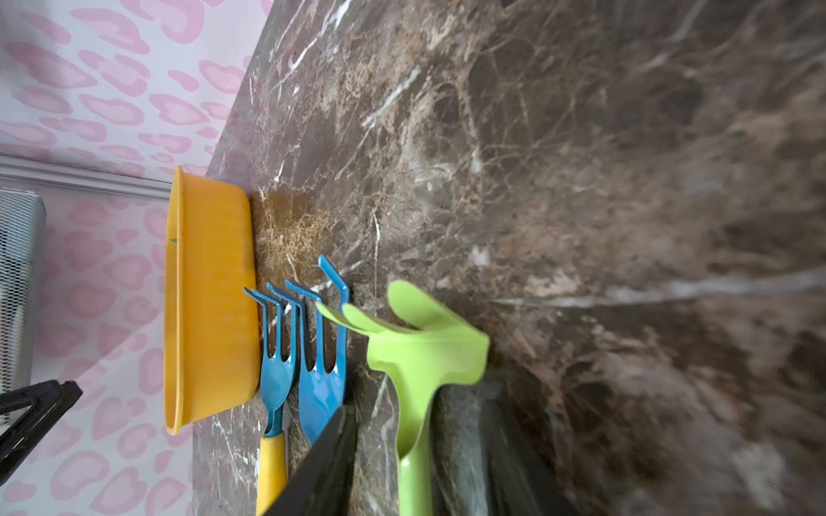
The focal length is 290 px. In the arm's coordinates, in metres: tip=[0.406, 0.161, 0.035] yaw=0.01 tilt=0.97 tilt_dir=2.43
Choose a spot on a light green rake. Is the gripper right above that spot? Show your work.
Light green rake: pixel (425, 352)
Where the gripper would land: (465, 409)
Offset right in the image ≈ -0.016 m
Offset up in the image ≈ 0.017 m
Image right, in the arm's axes = (cos(yaw), sin(yaw)) = (cos(0.01), sin(0.01)) = (1.000, 0.010)
Image up, in the arm's axes = (-sin(yaw), cos(yaw)) = (-0.010, 1.000)
Move = offset right * image right + offset up * image up = -0.016 * (1.000, 0.010) + 0.017 * (-0.010, 1.000) = (-0.016, 0.017) m
Goal = tip + move = (0.406, 0.161) + (-0.016, 0.017) = (0.390, 0.178) m
Length of the move = sqrt((-0.016)^2 + 0.017^2) = 0.023 m
Lined up (within 0.02 m)? 0.023 >= 0.02, so no
